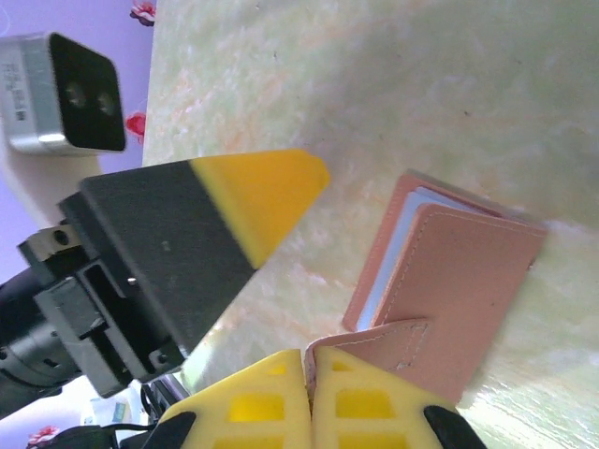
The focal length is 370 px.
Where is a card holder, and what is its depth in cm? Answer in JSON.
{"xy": [429, 326], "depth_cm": 13.5}
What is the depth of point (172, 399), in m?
0.437
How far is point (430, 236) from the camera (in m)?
0.116
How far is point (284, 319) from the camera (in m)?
0.290
